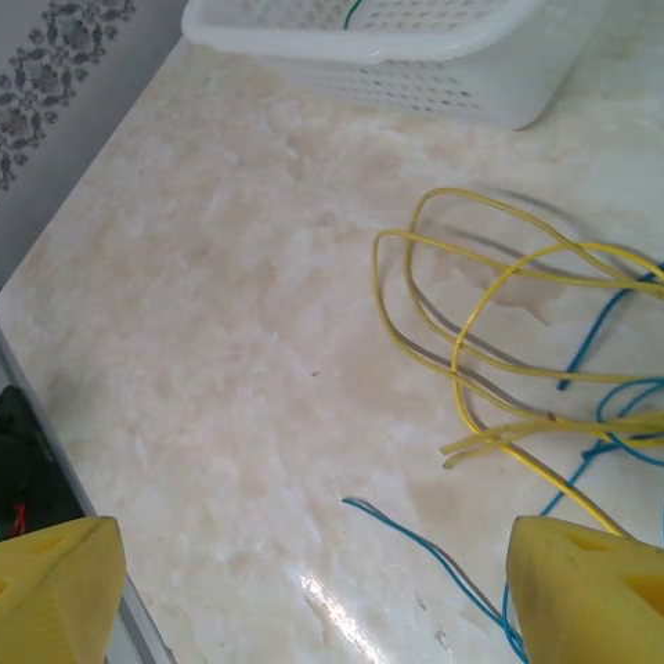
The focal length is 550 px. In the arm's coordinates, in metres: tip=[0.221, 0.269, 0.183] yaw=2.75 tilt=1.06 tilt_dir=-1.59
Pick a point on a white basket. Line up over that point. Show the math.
White basket: pixel (489, 61)
Going straight down, the gripper lands at: (543, 591)
Gap right in the image ≈ 0.037 m, ignoring height (the point only appears left of the landing spot because of the viewpoint)
Gap up in the image ≈ 0.213 m
Image right, in the arm's axes = (cos(yaw), sin(yaw)) = (cos(2.75), sin(2.75)) = (-0.924, 0.382)
Image up, in the arm's axes = (-sin(yaw), cos(yaw)) = (-0.382, -0.924)
Move = gap right * image right + gap up * image up = 0.037 * (-0.924, 0.382) + 0.213 * (-0.382, -0.924) = (-0.116, -0.183) m
New position = tip + move = (0.221, 0.269) + (-0.116, -0.183) = (0.105, 0.086) m
Length of the move = sqrt((-0.116)^2 + (-0.183)^2) = 0.217 m
Lined up already (within 0.02 m)? 0.217 >= 0.02, so no
